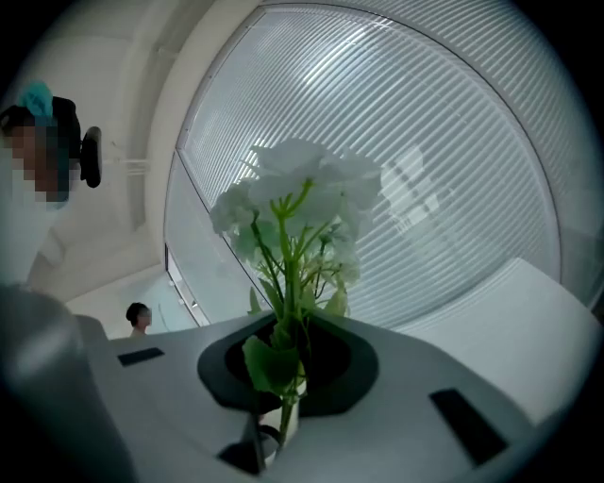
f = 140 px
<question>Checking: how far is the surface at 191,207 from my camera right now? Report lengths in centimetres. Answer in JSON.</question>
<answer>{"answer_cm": 77.7}</answer>
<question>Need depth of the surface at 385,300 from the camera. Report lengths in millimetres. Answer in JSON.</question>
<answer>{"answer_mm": 376}</answer>
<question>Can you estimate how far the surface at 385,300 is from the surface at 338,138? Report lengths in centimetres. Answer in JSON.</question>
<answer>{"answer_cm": 48.0}</answer>
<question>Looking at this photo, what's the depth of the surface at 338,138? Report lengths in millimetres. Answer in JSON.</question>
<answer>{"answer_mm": 319}</answer>
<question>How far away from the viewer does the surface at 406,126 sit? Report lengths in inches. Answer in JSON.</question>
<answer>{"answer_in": 9.2}</answer>
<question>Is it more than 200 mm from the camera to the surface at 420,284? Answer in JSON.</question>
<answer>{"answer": true}</answer>
